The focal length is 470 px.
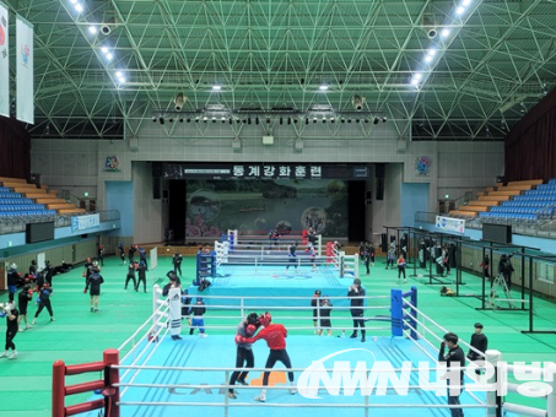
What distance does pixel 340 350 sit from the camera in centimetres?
1120

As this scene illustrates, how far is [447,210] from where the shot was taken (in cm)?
3815

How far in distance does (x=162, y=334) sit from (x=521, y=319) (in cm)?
1319

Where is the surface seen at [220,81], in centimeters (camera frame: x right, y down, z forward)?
(-400, -877, 3260)

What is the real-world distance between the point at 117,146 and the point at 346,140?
17.9 meters

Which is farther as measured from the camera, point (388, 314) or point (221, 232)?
point (221, 232)

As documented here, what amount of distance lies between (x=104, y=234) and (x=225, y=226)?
11.0 metres

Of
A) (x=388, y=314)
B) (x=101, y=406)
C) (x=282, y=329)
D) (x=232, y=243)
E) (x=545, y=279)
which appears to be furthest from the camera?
(x=232, y=243)

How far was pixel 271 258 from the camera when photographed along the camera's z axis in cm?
2933

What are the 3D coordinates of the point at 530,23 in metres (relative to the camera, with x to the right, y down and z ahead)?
(12.84, -9.41, 24.76)

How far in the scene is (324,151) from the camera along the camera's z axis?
37.2 m

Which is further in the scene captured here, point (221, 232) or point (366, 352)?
point (221, 232)

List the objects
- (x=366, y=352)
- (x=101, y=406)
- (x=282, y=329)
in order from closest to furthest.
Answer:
1. (x=101, y=406)
2. (x=282, y=329)
3. (x=366, y=352)

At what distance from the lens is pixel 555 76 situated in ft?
100

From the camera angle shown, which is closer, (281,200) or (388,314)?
(388,314)

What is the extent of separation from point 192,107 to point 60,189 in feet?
40.6

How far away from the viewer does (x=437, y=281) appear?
25809 mm

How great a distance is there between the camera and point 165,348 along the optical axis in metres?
11.0

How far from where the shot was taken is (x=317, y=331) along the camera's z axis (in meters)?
14.0

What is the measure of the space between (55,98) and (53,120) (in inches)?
144

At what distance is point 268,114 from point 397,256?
13652 mm

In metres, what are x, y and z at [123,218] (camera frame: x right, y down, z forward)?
(-12.32, 0.83, 37.22)

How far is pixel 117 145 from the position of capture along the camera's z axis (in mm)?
36462
